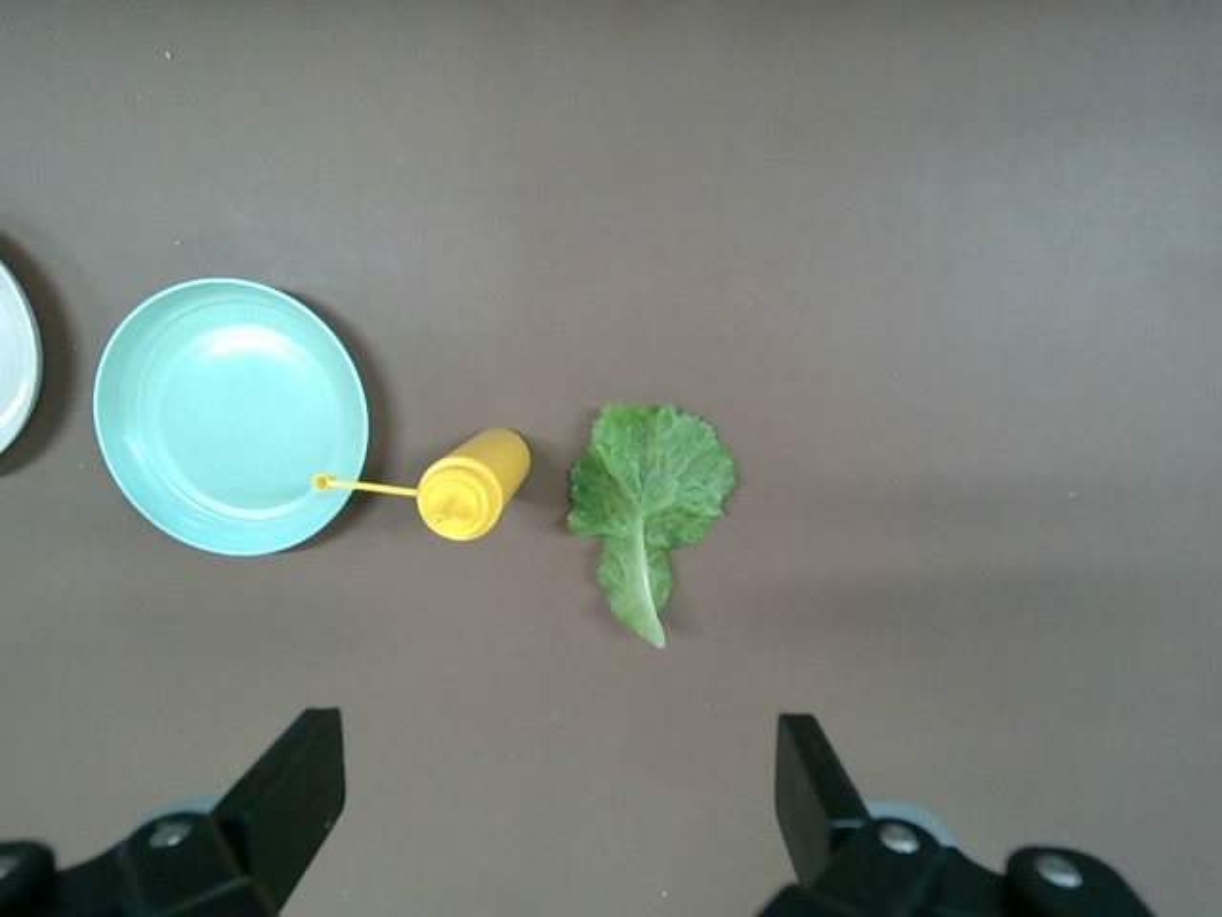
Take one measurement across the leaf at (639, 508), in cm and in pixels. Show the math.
Actual size: about 14.1 cm
Endpoints: (604, 586), (683, 412)
Apparent size = sqrt((683 - 604)^2 + (586 - 412)^2) = 191 px
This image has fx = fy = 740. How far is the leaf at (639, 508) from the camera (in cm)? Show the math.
Depth = focal length * actual size / apparent size = 740 * 14.1 / 191 = 54.6 cm
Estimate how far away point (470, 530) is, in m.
0.40
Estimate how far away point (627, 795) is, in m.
0.59
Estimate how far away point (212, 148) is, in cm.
51.7
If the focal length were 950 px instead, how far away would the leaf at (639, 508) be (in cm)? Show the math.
Depth = focal length * actual size / apparent size = 950 * 14.1 / 191 = 70.1 cm
